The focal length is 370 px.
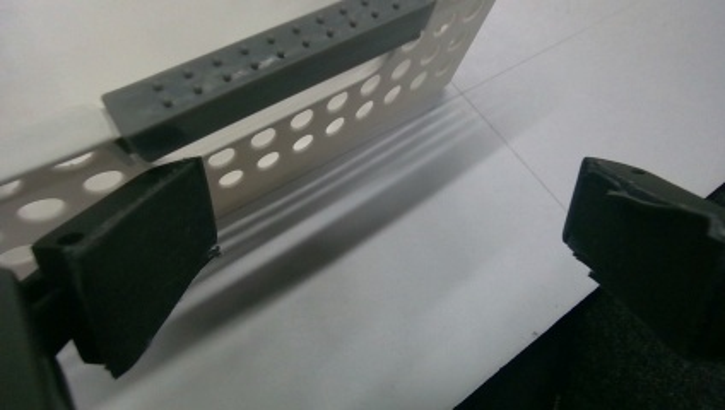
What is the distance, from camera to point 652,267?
2.74 inches

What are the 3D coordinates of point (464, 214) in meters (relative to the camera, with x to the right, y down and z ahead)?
(0.044, 0.004, 0.162)

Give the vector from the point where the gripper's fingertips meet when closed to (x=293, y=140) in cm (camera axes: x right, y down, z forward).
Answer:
(-3.0, -1.9, 2.6)

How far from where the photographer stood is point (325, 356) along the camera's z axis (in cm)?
13.4

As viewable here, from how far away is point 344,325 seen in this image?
139 mm

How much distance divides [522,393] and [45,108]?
0.229m

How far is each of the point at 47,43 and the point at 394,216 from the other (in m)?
0.184

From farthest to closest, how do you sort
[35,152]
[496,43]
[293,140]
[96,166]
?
[496,43] → [293,140] → [96,166] → [35,152]

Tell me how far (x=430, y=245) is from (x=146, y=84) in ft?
0.380

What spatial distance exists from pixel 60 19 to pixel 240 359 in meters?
0.187

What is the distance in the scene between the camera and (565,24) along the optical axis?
0.714 feet

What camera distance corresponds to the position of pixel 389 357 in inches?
5.36

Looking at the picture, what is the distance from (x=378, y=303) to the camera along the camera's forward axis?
144 millimetres

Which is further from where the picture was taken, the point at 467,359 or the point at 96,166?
the point at 467,359

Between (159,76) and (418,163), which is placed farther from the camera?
(418,163)

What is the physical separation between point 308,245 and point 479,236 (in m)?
0.072

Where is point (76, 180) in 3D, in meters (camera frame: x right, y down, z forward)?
(-0.069, -0.006, 0.089)

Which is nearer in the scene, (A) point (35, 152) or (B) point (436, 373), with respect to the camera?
(A) point (35, 152)

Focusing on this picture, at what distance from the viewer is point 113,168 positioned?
0.092m

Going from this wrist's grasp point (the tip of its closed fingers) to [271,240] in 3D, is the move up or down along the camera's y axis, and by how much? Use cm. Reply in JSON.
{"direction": "down", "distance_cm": 1.9}

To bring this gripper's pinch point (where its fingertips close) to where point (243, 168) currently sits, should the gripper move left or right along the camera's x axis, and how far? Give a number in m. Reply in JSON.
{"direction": "left", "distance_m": 0.047}

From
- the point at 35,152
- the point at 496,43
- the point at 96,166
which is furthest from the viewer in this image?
the point at 496,43

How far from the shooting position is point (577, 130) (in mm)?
187

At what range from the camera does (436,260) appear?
0.501ft

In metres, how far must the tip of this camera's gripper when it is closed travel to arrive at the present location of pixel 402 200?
0.056

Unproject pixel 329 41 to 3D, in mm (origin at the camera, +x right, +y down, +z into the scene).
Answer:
(-7, -36, 82)

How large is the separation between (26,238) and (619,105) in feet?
0.833
